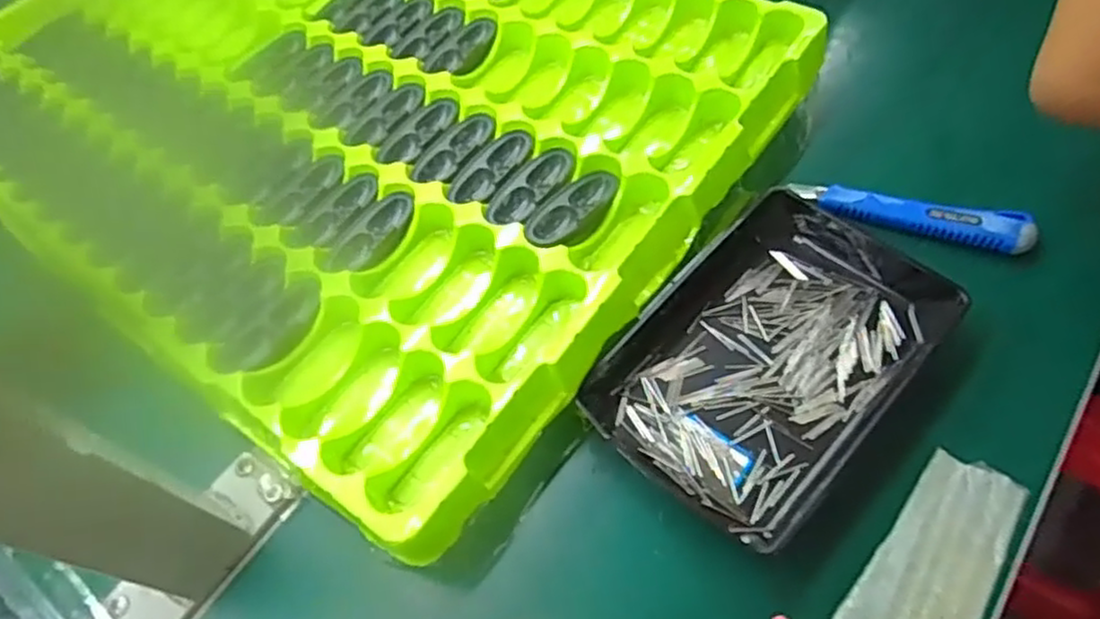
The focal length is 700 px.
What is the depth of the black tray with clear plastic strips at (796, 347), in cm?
37.4
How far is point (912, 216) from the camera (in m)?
0.396
